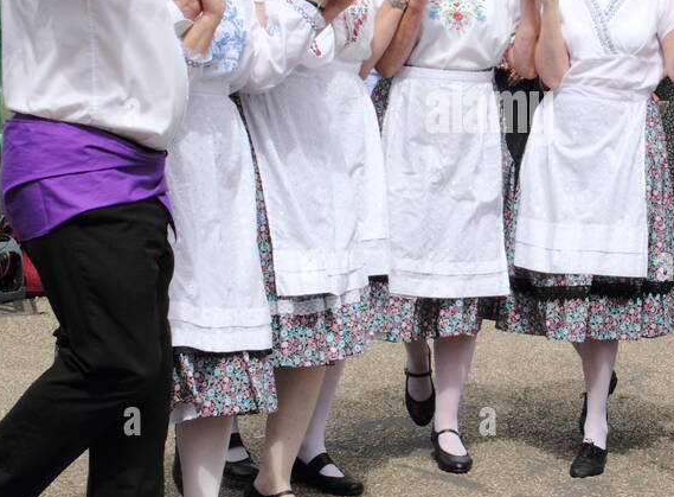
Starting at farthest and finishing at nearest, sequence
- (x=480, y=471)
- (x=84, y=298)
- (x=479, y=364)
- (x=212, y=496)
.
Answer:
(x=479, y=364)
(x=480, y=471)
(x=212, y=496)
(x=84, y=298)

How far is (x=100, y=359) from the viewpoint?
3350 mm

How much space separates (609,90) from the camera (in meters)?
5.08

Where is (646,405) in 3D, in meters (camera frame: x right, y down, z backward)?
(1.21, 0.61, -5.81)

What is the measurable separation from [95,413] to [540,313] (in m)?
2.10

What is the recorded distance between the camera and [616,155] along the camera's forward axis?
16.6 feet

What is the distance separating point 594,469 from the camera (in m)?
4.91

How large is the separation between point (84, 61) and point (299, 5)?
860 millimetres

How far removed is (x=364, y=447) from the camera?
5.31 m

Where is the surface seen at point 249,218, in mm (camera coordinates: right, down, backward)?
(-222, -77, -3887)

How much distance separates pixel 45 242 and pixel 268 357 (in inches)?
32.5

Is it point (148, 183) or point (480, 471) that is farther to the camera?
point (480, 471)

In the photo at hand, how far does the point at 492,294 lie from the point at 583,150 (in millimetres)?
585

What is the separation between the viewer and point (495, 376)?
247 inches

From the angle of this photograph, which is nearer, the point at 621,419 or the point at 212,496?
the point at 212,496

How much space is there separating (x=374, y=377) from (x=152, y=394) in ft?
9.58

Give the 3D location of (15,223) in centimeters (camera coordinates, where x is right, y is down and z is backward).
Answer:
(-70, -6, -336)

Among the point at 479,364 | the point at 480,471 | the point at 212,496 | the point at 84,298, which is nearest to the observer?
the point at 84,298

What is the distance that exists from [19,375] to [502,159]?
2269 millimetres

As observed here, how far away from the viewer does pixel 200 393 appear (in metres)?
3.80

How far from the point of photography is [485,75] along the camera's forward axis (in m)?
5.05

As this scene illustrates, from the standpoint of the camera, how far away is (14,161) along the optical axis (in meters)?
3.37

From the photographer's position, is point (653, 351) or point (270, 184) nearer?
point (270, 184)
